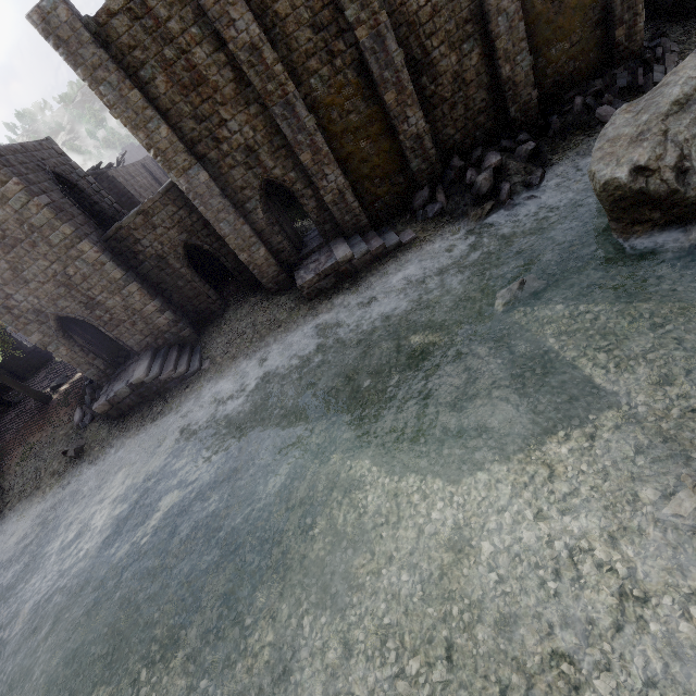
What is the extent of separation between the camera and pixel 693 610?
18.0 ft

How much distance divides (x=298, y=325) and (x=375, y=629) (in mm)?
11873

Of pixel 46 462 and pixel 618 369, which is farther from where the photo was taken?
pixel 46 462

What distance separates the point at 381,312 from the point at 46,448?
65.1ft

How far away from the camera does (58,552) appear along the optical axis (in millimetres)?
14383

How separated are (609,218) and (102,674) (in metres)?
20.1

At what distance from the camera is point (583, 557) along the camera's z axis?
21.7ft

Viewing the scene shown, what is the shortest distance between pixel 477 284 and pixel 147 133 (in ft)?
46.6

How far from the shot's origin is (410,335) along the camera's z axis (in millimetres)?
13117

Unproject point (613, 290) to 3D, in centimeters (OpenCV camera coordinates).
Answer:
(790, -170, 1034)

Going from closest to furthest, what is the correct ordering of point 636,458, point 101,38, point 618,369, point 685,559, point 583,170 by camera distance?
point 685,559, point 636,458, point 618,369, point 101,38, point 583,170

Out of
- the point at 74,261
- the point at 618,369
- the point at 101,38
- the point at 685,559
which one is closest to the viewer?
the point at 685,559

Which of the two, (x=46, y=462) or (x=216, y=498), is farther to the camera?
(x=46, y=462)

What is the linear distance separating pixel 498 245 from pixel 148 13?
15.2 meters

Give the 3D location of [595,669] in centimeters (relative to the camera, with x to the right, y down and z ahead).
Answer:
(399, 518, 561)

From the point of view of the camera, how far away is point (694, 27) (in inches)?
639

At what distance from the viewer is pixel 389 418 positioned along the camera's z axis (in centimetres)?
1113

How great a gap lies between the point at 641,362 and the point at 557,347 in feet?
6.22

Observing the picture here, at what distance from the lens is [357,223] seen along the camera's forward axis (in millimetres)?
17359

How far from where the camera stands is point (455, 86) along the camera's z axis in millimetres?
15297

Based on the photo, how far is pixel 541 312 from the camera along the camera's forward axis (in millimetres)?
11055

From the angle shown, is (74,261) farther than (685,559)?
Yes

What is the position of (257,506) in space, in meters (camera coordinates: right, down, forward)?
(-2.95, 5.15, 11.32)
